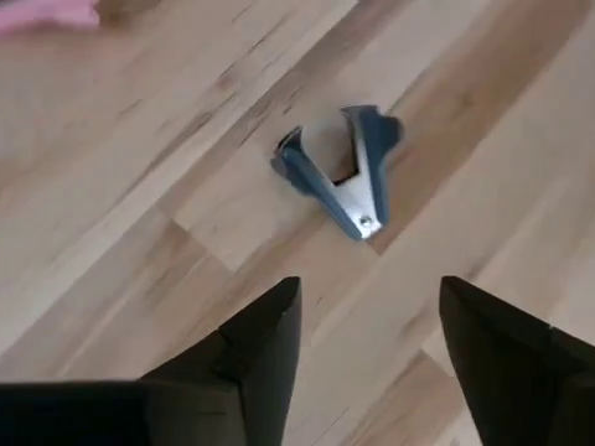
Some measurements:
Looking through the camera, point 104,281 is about 7 in away.
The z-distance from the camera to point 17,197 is 7 in.
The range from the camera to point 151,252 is 7 in.
